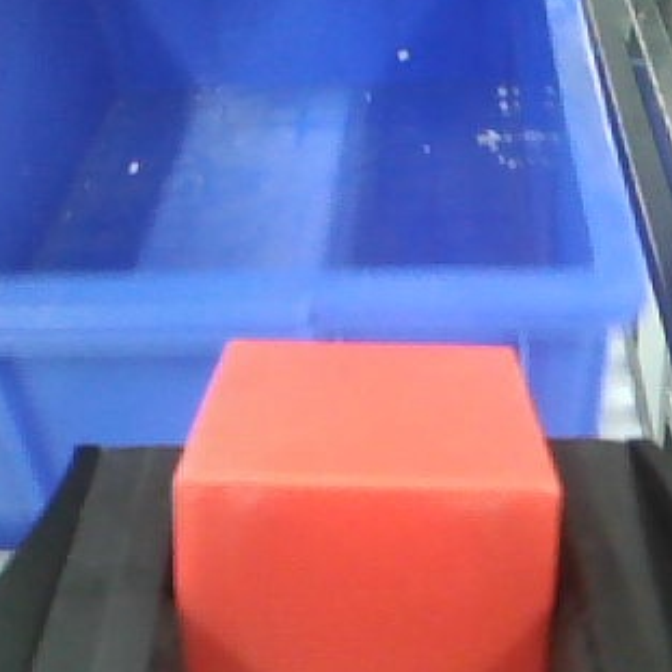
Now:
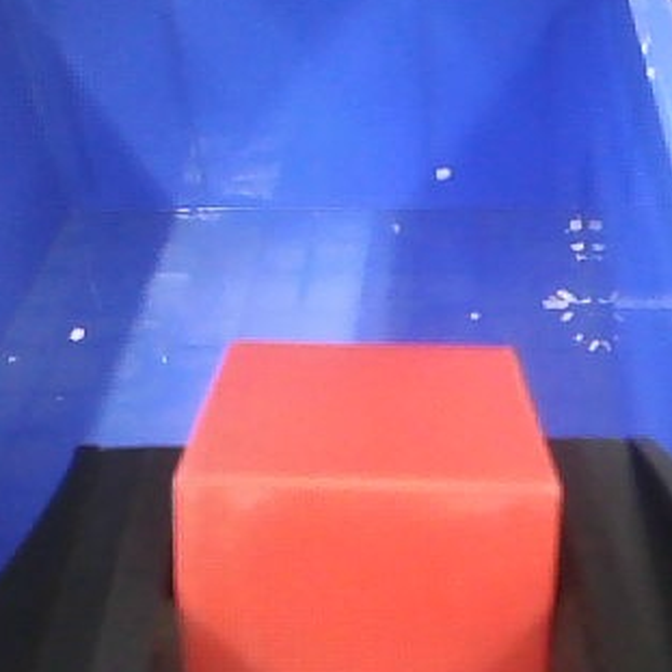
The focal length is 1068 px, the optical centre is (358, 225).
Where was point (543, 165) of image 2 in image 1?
[477, 47]
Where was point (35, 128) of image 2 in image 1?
[94, 22]
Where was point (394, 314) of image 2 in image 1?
[367, 151]
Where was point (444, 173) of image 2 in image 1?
[404, 55]
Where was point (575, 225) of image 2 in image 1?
[502, 91]
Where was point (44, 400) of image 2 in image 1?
[114, 207]
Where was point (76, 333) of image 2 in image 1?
[133, 167]
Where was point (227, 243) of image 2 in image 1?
[241, 109]
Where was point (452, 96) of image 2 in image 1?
out of view
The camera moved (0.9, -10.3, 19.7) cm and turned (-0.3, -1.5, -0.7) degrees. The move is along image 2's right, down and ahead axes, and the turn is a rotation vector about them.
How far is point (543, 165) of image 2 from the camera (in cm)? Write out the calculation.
In image 1: (477, 47)
Lens distortion: small
Corrected for the turn = (477, 47) rotated by (0.3, 1.5, 0.7) degrees = (508, 42)
Parallax in y = 42 − 165 = -123 px
Pixels from centre = 42 − 225 = -183 px
Depth = (focal length × move down − pixels from centre × move ahead) ÷ parallax = (1068 × (-10.3) − (-183) × 19.7) ÷ (-123) = (-11000.4 − (-3605.1)) ÷ (-123) = -7395.3 ÷ (-123) = 60.1 cm
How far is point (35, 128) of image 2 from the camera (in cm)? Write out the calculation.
In image 1: (94, 22)
Lens distortion: small
Corrected for the turn = (94, 22) rotated by (0.3, 1.5, 0.7) degrees = (126, 14)
Parallax in y = 14 − 128 = -114 px
Pixels from centre = 14 − 225 = -211 px
Depth = (focal length × move down − pixels from centre × move ahead) ÷ parallax = (1068 × (-10.3) − (-211) × 19.7) ÷ (-114) = (-11000.4 − (-4156.7)) ÷ (-114) = -6843.7 ÷ (-114) = 60.0 cm
